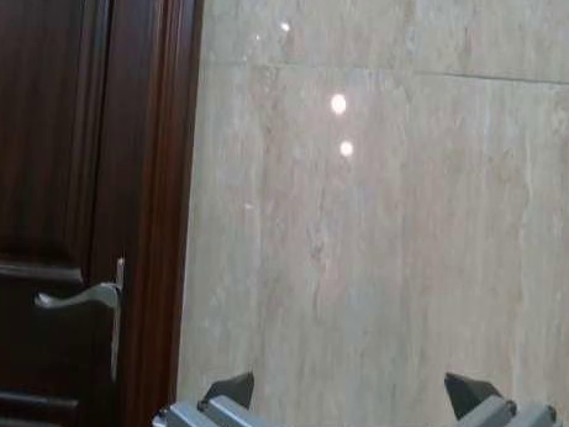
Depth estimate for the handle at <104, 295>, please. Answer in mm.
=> About 529 millimeters from the camera.
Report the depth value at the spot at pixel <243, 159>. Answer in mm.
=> Around 456 millimeters.
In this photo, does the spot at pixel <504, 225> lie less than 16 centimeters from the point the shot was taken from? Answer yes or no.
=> No.
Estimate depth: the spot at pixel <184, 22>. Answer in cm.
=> About 46.7 centimeters from the camera.
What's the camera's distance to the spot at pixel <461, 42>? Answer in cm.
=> I'd say 42.2 centimeters.
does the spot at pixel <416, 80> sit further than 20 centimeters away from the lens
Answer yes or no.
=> Yes.
